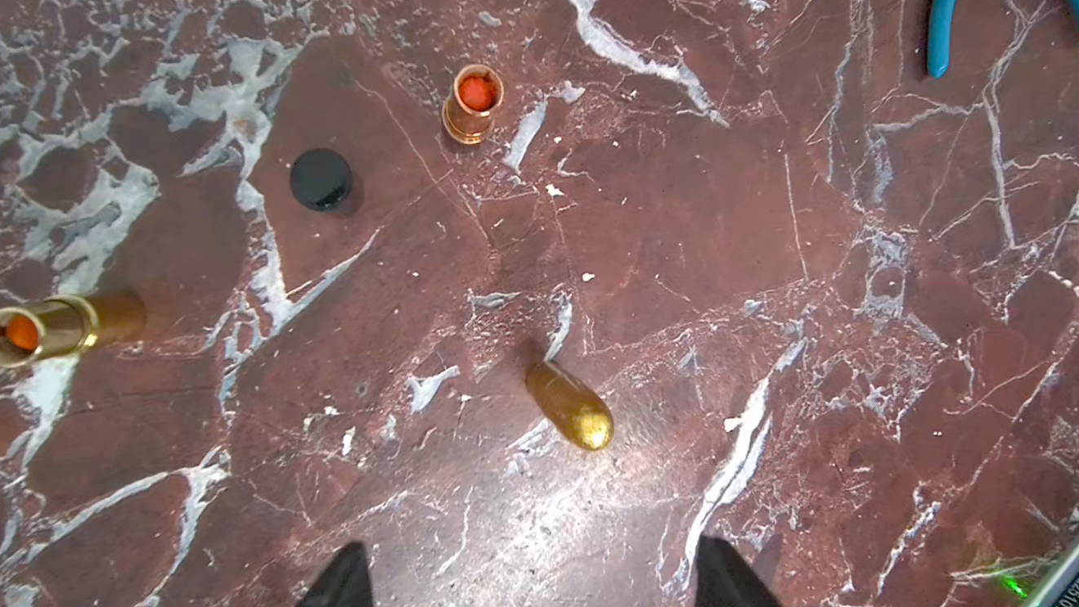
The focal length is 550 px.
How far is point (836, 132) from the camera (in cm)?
28.5
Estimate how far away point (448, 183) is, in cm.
24.1
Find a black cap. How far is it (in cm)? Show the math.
Location: (320, 173)
Edges: (290, 179), (352, 179)
Apparent size = 352 - 290 = 62 px
True size: about 2.0 cm
Depth = focal length * true size / apparent size = 550 * 2.0 / 62 = 17.7 cm
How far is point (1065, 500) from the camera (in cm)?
31.9
